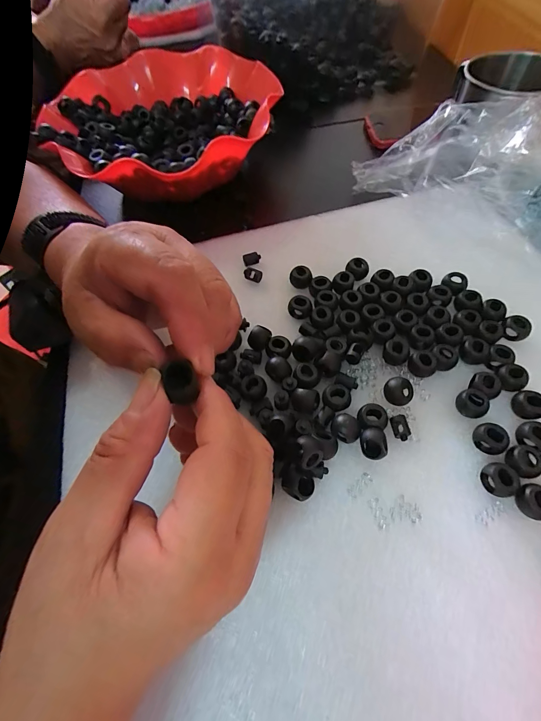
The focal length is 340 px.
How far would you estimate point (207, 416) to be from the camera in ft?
0.41

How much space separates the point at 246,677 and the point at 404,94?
0.59m

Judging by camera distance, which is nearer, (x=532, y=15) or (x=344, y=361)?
(x=344, y=361)

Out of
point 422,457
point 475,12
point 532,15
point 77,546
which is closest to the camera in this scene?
point 77,546

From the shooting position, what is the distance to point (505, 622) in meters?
0.16

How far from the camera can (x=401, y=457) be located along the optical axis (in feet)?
0.65

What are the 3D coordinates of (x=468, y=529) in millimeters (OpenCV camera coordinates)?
(105, 90, 179)

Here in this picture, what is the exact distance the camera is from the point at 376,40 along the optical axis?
0.44m

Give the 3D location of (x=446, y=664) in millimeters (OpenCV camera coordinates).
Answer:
(80, 139, 154)

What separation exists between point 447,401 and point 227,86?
0.40m

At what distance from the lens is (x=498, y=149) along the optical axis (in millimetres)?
261

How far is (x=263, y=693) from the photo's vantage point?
6.04 inches

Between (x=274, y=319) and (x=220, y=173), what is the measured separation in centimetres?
16.7

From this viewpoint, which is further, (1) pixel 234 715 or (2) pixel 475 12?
(2) pixel 475 12

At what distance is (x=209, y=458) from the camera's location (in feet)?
0.37

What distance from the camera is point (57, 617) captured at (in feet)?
0.33

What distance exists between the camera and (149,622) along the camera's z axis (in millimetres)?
96

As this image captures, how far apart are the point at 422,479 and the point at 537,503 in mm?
56

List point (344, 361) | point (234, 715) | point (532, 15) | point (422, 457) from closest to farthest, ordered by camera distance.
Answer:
point (234, 715) → point (422, 457) → point (344, 361) → point (532, 15)

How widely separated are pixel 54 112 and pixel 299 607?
0.45 m

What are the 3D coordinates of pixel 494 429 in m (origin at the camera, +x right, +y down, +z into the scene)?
(0.129, 0.040, 0.195)

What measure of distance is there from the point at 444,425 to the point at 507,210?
0.20 m

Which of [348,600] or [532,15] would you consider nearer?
[348,600]
